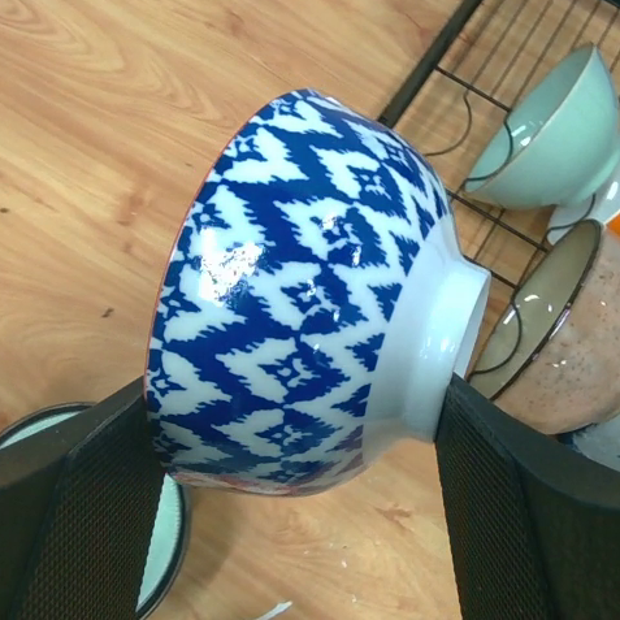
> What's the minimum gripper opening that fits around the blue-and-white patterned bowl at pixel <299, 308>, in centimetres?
roughly 6.7 centimetres
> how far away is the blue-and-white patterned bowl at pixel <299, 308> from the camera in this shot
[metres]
Estimated at 0.110 metres.
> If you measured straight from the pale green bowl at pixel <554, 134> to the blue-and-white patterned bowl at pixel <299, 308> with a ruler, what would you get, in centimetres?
About 26.9 centimetres apart.
